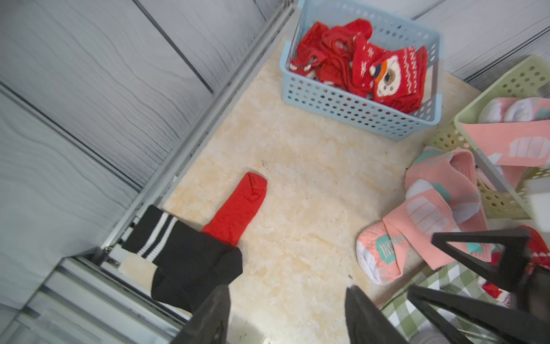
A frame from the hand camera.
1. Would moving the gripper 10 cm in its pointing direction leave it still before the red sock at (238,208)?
yes
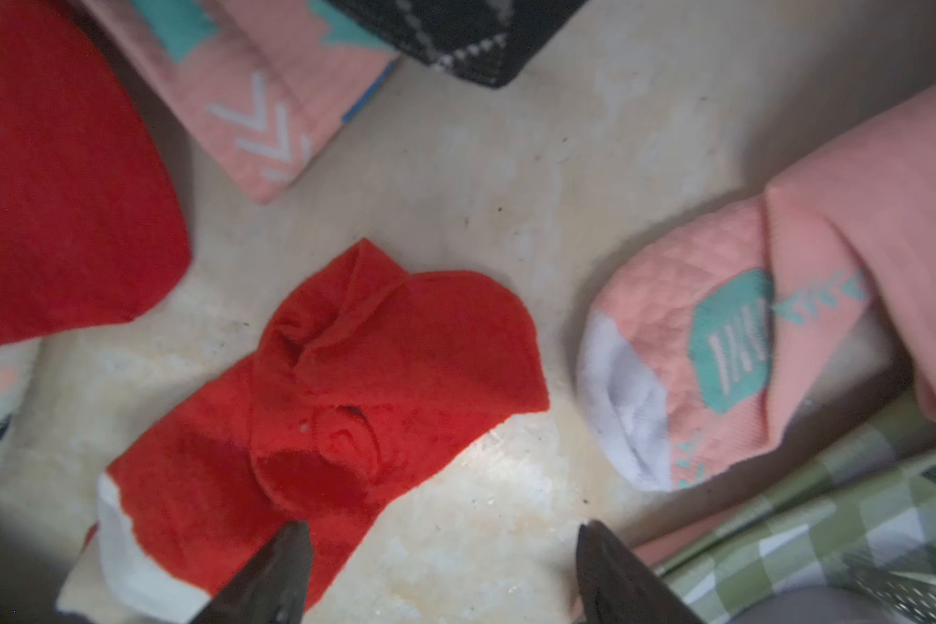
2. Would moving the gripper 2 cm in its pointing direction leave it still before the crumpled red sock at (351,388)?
yes
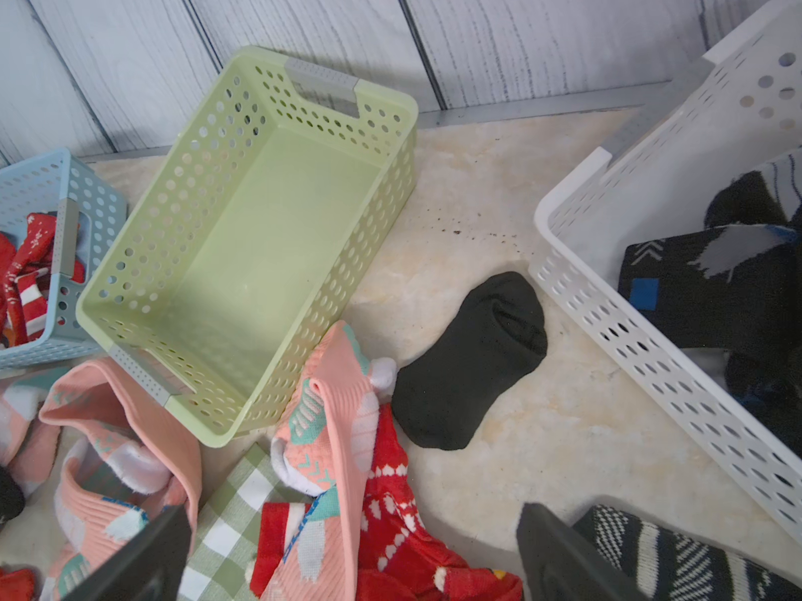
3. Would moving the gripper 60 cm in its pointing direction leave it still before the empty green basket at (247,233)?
no
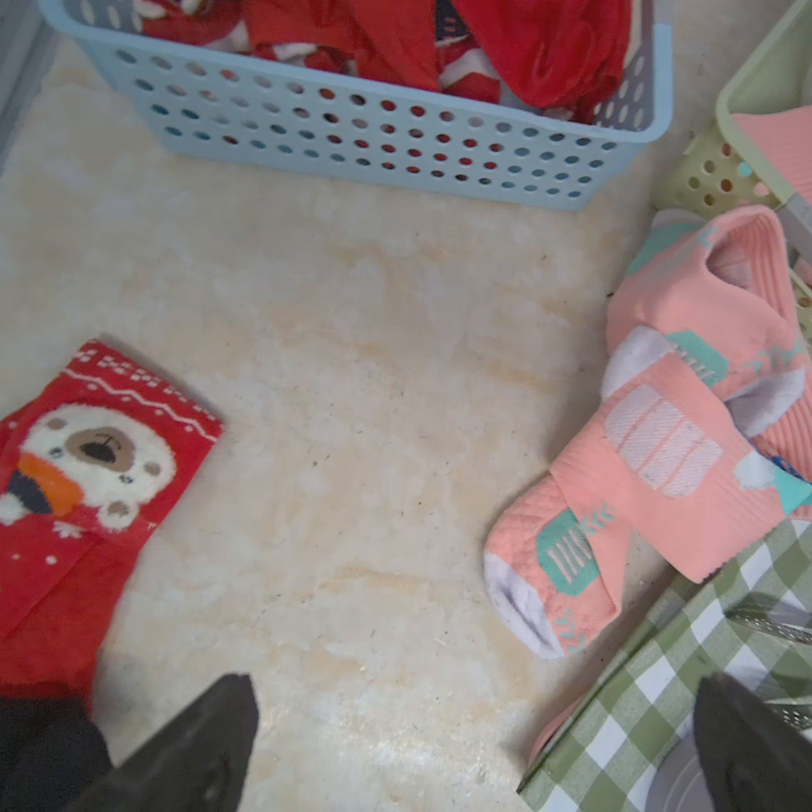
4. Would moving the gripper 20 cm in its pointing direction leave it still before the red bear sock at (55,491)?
no
